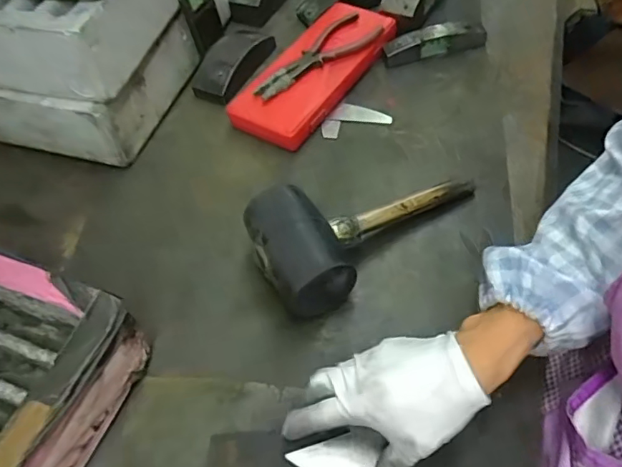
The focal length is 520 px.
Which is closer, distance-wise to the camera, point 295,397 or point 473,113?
point 295,397

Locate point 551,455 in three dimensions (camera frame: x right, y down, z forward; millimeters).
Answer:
(189, 174, 398)

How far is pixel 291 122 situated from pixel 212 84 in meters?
0.127

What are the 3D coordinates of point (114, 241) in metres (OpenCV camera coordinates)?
(-0.204, 0.008, 0.561)

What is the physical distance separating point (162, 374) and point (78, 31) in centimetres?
31.7

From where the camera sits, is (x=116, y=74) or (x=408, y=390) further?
(x=116, y=74)

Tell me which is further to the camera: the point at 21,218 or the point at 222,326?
the point at 21,218

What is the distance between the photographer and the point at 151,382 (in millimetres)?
465

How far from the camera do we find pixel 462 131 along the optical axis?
610 mm

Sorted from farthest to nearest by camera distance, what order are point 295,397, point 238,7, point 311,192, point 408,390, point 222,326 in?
point 238,7 > point 311,192 > point 222,326 > point 295,397 > point 408,390

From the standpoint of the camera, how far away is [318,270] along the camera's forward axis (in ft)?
1.409

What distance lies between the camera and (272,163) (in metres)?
0.607

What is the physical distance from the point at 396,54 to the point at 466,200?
0.249 metres

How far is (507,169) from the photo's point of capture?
1.871ft

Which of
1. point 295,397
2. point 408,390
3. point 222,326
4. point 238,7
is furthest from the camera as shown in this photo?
point 238,7

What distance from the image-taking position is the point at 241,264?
1.753 feet

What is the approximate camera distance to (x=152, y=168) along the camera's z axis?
2.027ft

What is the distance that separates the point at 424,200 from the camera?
523mm

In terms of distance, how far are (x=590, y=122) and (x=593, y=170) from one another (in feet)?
4.227

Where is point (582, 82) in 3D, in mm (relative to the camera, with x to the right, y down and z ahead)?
(829, -460, 1541)

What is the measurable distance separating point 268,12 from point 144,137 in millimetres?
287

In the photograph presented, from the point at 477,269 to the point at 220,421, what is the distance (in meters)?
0.271

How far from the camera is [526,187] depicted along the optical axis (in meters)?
0.547
